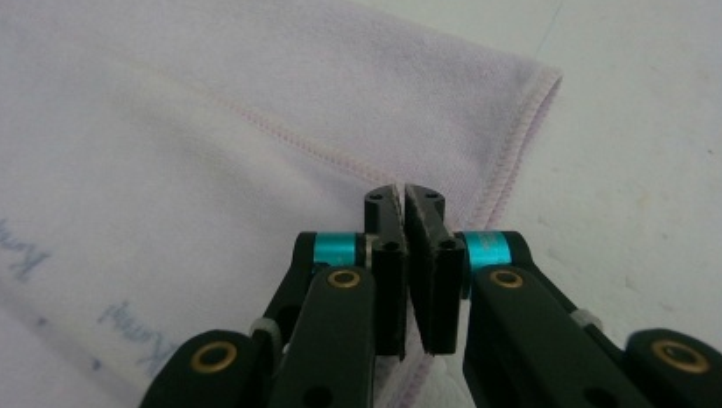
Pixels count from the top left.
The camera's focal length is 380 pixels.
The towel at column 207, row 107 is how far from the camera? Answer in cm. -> Approximately 15.6 cm.
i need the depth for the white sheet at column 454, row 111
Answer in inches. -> Approximately 5.8 in.
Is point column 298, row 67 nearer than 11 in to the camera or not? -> Yep.
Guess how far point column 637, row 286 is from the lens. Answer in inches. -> Approximately 4.6 in.
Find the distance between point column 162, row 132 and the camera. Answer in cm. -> Approximately 15.2 cm.
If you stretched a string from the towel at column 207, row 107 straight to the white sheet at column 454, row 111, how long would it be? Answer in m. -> Approximately 0.100 m.
